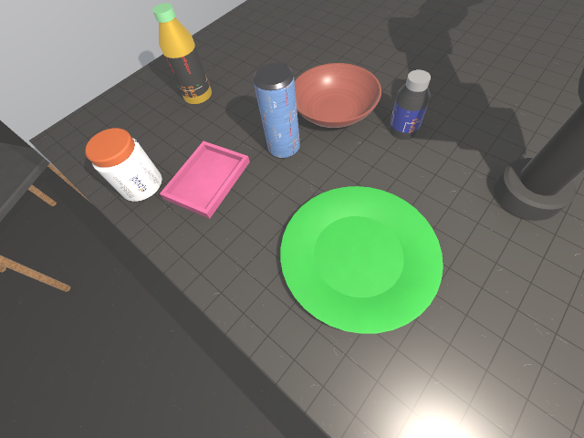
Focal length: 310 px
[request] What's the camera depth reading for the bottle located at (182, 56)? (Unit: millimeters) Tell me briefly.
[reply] Somewhere near 502 mm.
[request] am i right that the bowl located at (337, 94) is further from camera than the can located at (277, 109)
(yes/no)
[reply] Yes.
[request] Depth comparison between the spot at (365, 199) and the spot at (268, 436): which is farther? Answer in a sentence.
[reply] The spot at (268, 436) is deeper.
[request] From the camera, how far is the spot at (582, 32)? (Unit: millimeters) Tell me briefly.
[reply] Roughly 589 mm.
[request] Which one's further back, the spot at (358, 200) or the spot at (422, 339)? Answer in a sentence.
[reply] My answer is the spot at (358, 200).
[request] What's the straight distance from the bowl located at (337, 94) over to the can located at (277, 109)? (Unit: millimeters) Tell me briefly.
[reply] About 196 mm.
